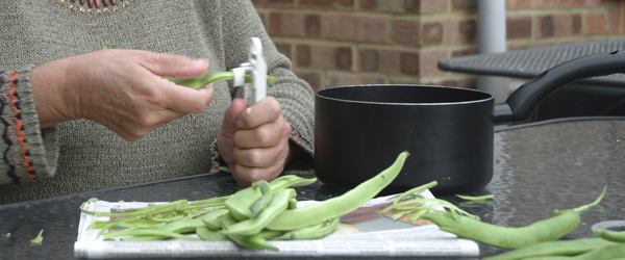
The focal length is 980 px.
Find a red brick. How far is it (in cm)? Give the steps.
Pixel: (356, 28)
Edges: (326, 26), (385, 31)
Apparent size = √((385 − 326)² + (31 − 26)²) = 59 px
True size ≈ 17.0 cm
Depth = focal length × true size ÷ apparent size = 980 × 17.0 ÷ 59 = 282.4 cm
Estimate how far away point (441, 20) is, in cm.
263.8
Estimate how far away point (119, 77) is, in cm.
137.0
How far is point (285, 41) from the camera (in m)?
3.02
